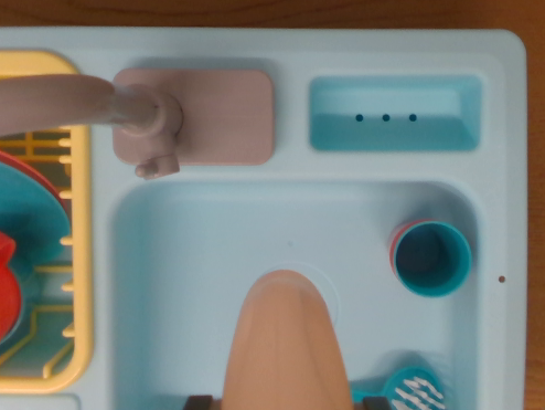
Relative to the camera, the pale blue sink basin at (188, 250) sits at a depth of 43.0 centimeters.
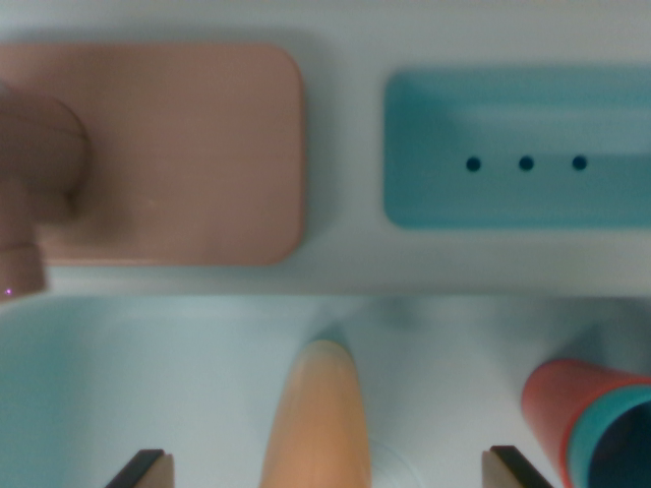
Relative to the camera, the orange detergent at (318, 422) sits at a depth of 15.3 centimeters.
